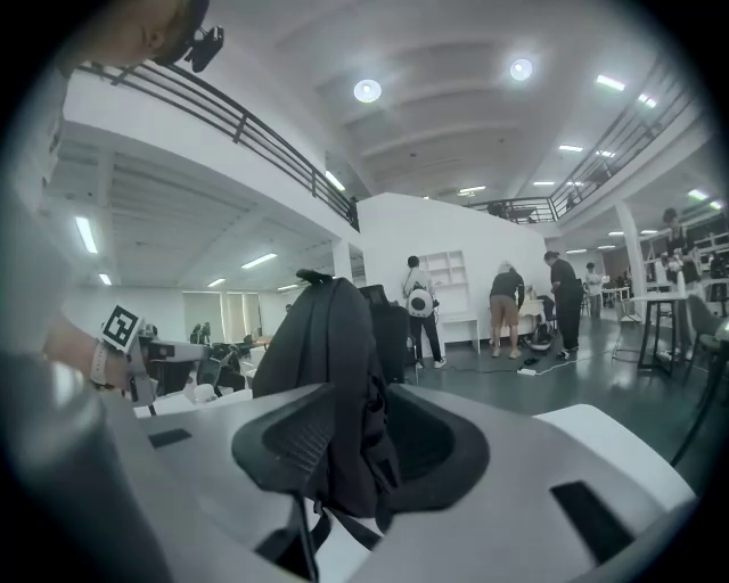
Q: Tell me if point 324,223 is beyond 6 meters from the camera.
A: Nope
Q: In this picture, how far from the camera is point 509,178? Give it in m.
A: 4.98 meters
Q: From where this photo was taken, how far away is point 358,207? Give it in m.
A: 3.80 meters
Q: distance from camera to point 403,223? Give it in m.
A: 3.38 meters
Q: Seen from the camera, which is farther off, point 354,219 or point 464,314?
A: Point 354,219
